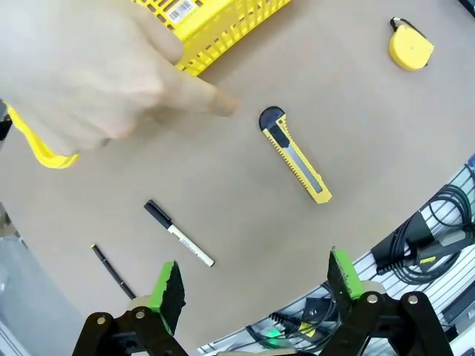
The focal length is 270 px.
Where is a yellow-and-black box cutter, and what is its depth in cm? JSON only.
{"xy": [295, 153], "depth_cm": 35.0}
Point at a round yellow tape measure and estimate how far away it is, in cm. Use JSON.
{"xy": [410, 46], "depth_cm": 27.9}
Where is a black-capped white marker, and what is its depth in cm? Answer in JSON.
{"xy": [177, 233], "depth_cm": 39.7}
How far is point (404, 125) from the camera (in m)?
0.325
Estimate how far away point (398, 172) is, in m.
0.341
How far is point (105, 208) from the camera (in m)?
0.415
